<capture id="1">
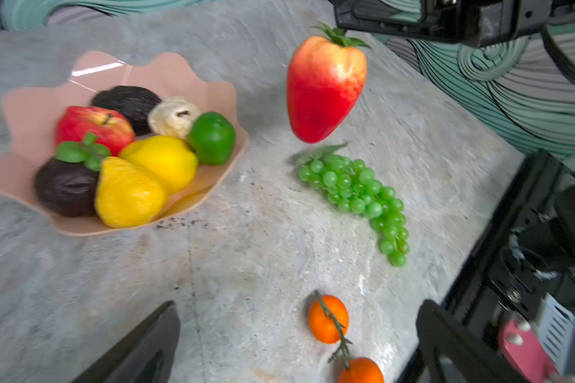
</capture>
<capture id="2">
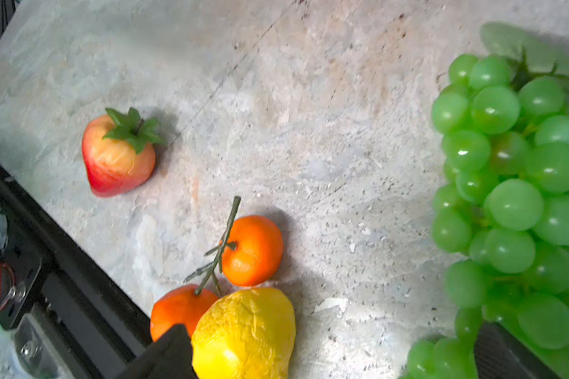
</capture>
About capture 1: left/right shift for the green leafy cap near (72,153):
19.6 centimeters to the left
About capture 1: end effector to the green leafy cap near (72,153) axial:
14.2 centimeters
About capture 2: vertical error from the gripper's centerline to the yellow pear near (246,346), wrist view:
6.1 centimeters down
